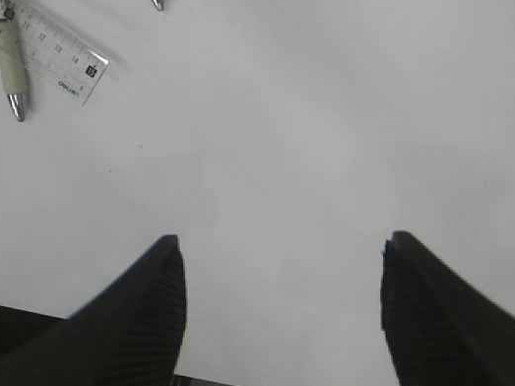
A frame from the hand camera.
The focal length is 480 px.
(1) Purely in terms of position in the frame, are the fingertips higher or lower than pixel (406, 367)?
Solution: higher
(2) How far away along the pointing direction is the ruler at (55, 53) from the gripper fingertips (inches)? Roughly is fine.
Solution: 6
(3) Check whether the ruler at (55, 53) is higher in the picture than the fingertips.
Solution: yes
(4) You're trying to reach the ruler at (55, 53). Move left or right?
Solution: left
